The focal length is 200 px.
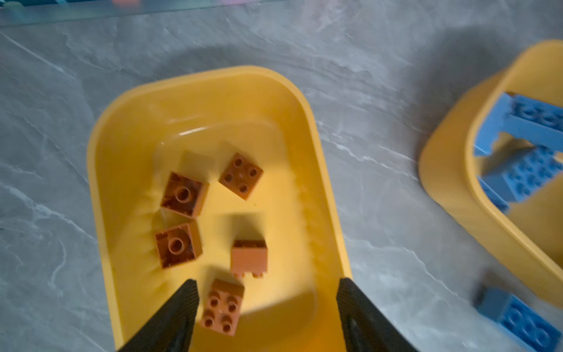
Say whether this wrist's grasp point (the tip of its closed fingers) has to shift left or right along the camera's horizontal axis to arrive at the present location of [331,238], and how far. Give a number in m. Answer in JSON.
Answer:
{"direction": "right", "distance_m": 0.047}

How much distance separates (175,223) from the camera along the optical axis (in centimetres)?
19.5

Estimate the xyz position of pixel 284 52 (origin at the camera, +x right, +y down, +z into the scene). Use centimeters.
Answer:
(1.6, -13.3, 22.2)

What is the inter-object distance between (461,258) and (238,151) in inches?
10.49

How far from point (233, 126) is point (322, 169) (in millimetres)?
106

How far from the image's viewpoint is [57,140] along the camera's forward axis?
0.200 m

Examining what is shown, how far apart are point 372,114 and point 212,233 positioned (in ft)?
0.693

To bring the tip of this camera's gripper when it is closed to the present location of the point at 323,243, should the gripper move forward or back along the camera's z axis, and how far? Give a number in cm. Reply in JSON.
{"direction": "forward", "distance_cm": 7.2}

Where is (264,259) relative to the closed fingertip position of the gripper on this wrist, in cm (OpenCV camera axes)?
(-0.5, 1.4, 7.5)

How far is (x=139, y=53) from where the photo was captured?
8.35 inches

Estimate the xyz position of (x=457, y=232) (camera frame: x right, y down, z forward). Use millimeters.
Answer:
(207, 56, 217)

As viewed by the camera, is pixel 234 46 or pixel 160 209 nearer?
pixel 160 209

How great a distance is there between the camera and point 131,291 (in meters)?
0.143

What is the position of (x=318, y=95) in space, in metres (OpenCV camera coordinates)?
(0.054, -0.086, 0.220)

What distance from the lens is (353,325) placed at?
0.081 m

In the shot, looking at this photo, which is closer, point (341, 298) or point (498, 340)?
point (341, 298)

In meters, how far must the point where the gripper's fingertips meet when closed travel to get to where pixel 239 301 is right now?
0.103

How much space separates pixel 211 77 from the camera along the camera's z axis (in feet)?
0.484

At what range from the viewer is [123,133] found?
15.5 centimetres

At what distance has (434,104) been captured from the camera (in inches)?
8.91

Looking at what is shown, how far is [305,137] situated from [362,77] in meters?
0.127

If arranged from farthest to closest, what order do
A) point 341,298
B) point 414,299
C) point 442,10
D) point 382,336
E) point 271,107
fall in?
point 442,10 → point 414,299 → point 271,107 → point 341,298 → point 382,336

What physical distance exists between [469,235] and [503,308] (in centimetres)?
6.5

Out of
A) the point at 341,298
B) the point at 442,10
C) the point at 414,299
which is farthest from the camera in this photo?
the point at 442,10

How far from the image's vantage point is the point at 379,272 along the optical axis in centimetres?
20.8

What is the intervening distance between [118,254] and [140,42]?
8.07 inches

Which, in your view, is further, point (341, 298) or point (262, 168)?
point (262, 168)
